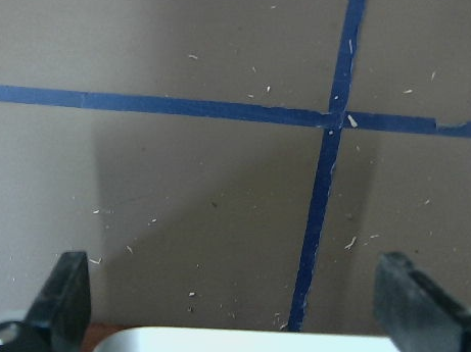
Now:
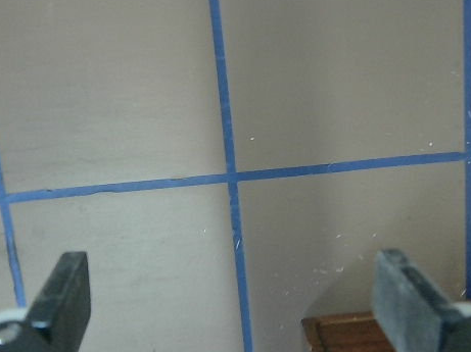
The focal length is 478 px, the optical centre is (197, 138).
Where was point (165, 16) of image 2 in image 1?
out of view
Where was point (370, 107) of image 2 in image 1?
[165, 1]
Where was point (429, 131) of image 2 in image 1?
[270, 65]
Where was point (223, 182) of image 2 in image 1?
out of view
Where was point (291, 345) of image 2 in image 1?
hidden
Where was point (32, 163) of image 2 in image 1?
out of view
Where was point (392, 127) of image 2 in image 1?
[204, 46]
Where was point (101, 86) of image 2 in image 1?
out of view
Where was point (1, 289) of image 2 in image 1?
out of view
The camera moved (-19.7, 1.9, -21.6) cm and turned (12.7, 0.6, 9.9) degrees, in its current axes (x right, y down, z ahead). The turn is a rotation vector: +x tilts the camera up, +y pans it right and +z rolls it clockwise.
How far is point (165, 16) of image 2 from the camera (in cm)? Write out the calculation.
Match in image 1: out of view, so can't triangulate
Estimated depth ~ 46.0 cm
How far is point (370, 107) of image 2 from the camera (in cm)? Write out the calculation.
Match in image 1: (165, 1)
Lens distortion: small
Corrected for the turn = (165, 1) rotated by (-12.7, -0.6, -9.9) degrees = (148, 118)
Parallax in x = 148 - 370 = -222 px
Pixels from centre = 148 - 197 = -49 px
Depth = (focal length * move right - pixels from centre * move ahead) / parallax = (478 * (-19.7) - (-49) * (-21.6)) / (-222) = (-9416.6 - 1058.4) / (-222) = -10475 / (-222) = 47.2 cm
